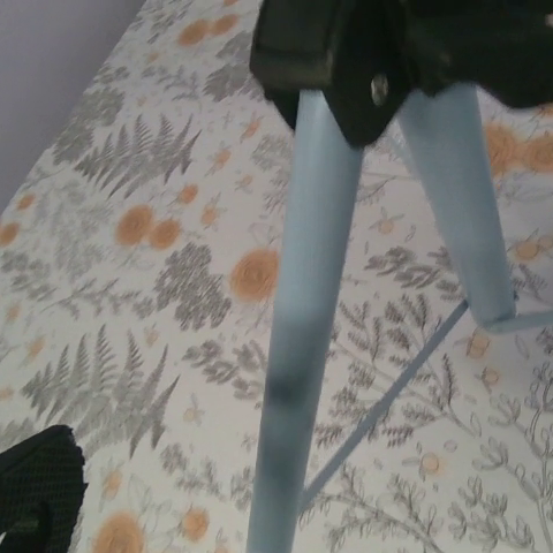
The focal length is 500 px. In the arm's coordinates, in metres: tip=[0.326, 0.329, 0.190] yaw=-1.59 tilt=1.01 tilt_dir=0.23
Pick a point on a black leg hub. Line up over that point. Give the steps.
Black leg hub: pixel (381, 52)
Spot straight below the gripper: (467, 519)
Gap right in the image ≈ 0.027 m (measured parallel to the ground, though from here the point appears left of the landing spot)
Gap up in the image ≈ 0.052 m
Image right, in the arm's axes = (cos(yaw), sin(yaw)) = (cos(-1.59), sin(-1.59)) = (-0.019, -1.000)
Image up, in the arm's axes = (-sin(yaw), cos(yaw)) = (1.000, -0.019)
Move = gap right × image right + gap up × image up = 0.027 × (-0.019, -1.000) + 0.052 × (1.000, -0.019) = (0.051, -0.028) m
Goal = tip + move = (0.326, 0.329) + (0.051, -0.028) = (0.377, 0.301) m
Distance to move = √(0.051² + (-0.028)²) = 0.058 m
Lined up before the move (within 0.02 m)? 0.058 ≥ 0.02, so no
